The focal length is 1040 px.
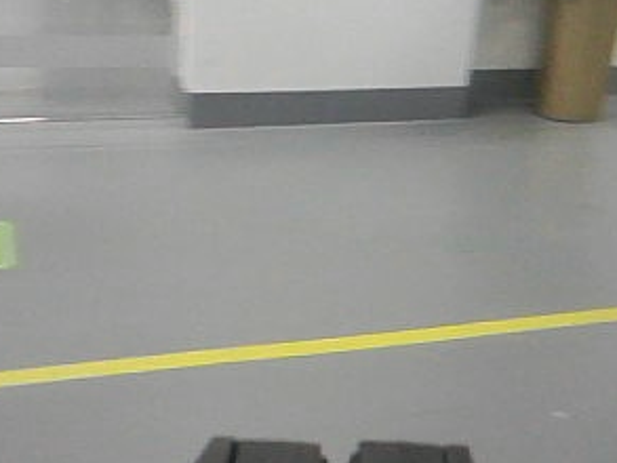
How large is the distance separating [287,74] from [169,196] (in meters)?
0.81

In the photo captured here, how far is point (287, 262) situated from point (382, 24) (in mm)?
1160

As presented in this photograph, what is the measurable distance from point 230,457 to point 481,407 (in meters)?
1.82

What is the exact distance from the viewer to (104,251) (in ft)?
8.29

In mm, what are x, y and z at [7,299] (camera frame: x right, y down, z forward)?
(-648, 149, 2255)

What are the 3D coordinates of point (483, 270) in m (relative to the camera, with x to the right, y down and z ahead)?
(0.407, 0.092, 2.435)

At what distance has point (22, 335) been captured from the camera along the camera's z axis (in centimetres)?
206.6

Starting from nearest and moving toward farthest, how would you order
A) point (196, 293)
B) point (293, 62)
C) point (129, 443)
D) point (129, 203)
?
point (129, 443), point (196, 293), point (129, 203), point (293, 62)

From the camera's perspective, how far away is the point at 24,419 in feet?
5.98

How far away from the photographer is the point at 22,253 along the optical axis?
2.49m

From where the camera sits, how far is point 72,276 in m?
2.34

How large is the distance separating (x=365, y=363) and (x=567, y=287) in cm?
57.3

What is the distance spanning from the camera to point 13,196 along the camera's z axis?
2.79 meters

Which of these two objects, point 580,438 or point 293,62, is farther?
point 293,62

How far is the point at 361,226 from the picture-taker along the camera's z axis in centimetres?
271.2

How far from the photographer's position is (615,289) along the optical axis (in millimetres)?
2294

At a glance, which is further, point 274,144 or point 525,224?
point 274,144

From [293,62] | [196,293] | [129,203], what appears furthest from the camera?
[293,62]

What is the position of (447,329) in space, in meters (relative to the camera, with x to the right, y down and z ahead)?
(0.289, 0.205, 2.166)

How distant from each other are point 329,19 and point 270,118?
406 mm

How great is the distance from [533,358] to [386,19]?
5.274ft

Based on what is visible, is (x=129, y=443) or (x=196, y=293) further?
(x=196, y=293)

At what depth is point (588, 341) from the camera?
211.8 centimetres
